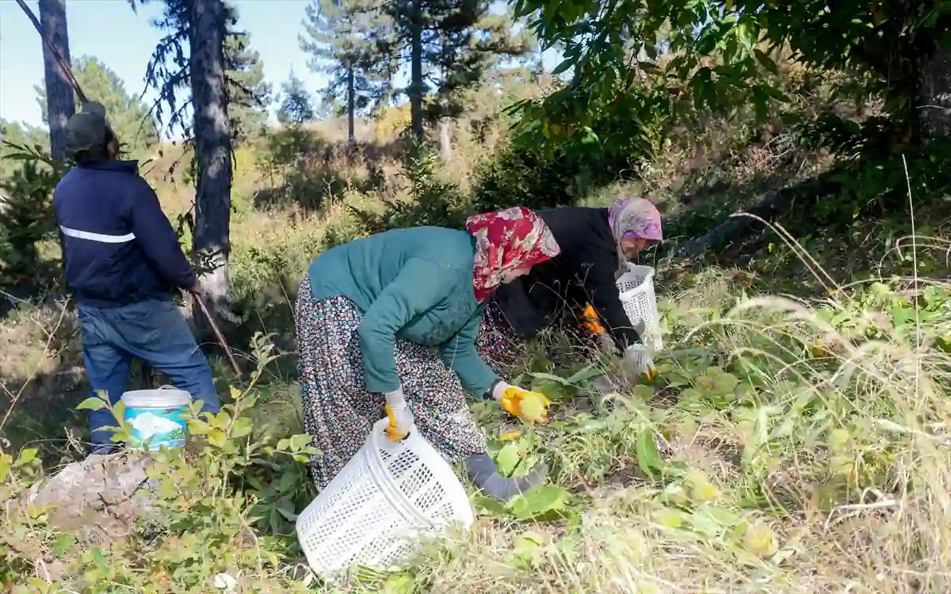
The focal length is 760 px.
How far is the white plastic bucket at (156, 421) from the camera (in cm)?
311.7
